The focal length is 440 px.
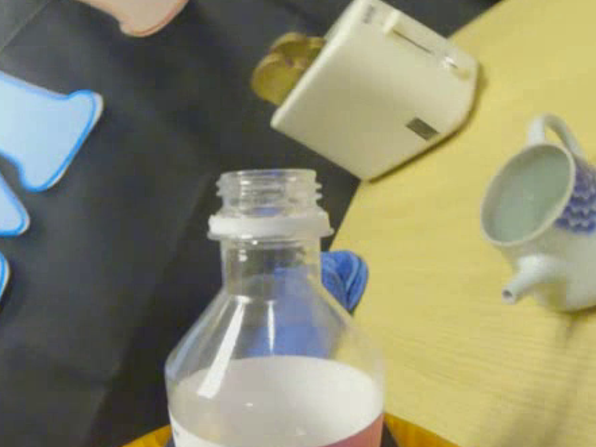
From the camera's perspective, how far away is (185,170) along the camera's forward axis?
1.765ft

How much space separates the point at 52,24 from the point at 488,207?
0.641m

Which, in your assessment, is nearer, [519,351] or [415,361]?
[519,351]

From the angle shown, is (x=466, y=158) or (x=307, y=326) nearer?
(x=307, y=326)

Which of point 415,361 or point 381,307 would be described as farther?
point 381,307

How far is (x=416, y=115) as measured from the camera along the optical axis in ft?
1.332

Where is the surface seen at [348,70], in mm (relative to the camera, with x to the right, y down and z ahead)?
(49, -162, 380)

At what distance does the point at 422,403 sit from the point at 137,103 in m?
0.514

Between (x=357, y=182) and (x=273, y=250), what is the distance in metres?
0.525

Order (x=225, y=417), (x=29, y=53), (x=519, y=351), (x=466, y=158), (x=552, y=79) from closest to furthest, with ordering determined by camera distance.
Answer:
(x=225, y=417) → (x=519, y=351) → (x=552, y=79) → (x=466, y=158) → (x=29, y=53)

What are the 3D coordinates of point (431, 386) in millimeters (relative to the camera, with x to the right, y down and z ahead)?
(96, 128, 273)

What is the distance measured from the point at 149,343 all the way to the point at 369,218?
0.322 m

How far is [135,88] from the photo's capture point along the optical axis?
1.744 ft

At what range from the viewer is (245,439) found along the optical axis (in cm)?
9.2

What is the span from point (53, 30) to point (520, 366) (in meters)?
0.705

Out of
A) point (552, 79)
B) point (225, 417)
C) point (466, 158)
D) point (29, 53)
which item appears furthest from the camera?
point (29, 53)

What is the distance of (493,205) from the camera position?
0.633ft

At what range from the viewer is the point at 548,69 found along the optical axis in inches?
12.05

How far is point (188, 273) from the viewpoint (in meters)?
0.517

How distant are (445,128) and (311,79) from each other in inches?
5.66

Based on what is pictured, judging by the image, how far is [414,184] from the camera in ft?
1.500

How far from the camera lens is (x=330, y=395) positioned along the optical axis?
3.89 inches

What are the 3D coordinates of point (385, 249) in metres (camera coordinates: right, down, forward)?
(0.093, 0.030, 0.449)
